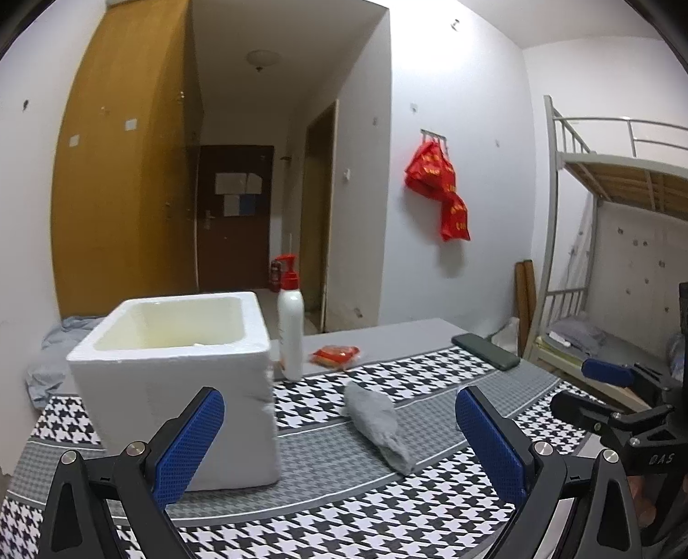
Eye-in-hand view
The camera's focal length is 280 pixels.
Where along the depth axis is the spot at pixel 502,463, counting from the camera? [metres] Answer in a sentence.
The spot at pixel 502,463 has a depth from the camera of 0.062 m.
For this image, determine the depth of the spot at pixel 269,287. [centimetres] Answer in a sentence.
From where the picture was taken, the spot at pixel 269,287 is about 387.1 cm away.
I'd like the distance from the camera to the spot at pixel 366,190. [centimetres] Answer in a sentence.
From where the picture was taken, the spot at pixel 366,190 is about 166.5 cm away.
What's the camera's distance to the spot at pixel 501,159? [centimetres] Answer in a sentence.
The depth of the spot at pixel 501,159 is 177.0 cm.
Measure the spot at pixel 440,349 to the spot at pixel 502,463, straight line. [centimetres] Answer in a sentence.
Measured point to point, the spot at pixel 440,349 and the spot at pixel 502,463 are 54.3 cm apart.
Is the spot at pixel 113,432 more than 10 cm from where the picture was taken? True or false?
true
